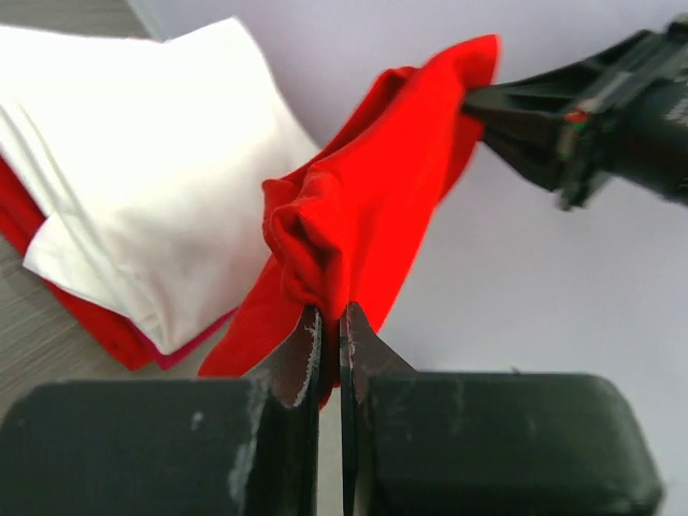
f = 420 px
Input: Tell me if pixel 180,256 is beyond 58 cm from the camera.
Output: No.
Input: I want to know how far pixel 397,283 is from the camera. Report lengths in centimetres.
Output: 20.1 cm.
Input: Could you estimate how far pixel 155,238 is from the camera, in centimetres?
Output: 28.0 cm.
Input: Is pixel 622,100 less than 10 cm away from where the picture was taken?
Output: No.
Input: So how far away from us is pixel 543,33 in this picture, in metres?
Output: 0.317 m.
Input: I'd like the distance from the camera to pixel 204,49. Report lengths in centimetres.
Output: 36.4 cm.
